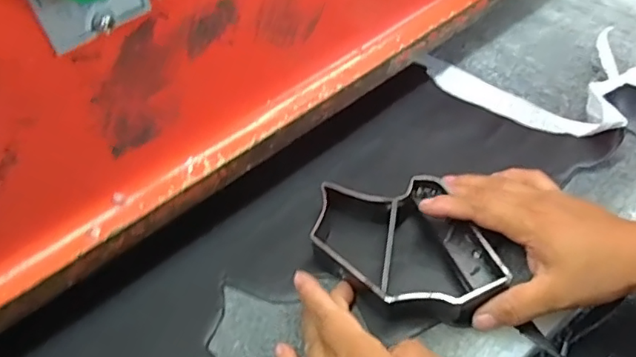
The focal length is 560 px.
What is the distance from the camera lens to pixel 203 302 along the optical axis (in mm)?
422

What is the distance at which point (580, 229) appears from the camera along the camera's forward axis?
374mm

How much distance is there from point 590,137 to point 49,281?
43.7 cm

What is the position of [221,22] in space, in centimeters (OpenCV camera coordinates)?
(-6.4, -10.4, 37.1)

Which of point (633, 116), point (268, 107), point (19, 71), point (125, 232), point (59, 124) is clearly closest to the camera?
point (19, 71)

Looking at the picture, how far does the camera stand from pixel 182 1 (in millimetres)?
346

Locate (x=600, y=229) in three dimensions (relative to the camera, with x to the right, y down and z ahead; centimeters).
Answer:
(18.9, 3.4, 37.3)

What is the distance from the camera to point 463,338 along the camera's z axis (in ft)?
1.29

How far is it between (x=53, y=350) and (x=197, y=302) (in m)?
0.10

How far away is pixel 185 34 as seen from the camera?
1.181 ft

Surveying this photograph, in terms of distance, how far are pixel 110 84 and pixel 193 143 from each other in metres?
0.09

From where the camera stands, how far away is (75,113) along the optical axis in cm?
34.4

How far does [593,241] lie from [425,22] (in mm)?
241

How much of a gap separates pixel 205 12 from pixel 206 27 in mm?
11

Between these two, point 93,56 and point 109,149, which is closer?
point 93,56

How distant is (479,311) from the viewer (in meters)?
0.39

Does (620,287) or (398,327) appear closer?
(620,287)

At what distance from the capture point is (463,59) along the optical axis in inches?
22.66

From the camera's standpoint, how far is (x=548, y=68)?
555 millimetres

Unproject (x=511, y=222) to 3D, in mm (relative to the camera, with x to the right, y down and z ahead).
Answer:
(135, 31, 388)

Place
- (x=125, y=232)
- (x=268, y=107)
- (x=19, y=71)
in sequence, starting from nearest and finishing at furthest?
(x=19, y=71)
(x=125, y=232)
(x=268, y=107)

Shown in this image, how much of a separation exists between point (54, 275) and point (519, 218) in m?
0.32

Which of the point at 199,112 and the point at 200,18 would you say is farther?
the point at 199,112
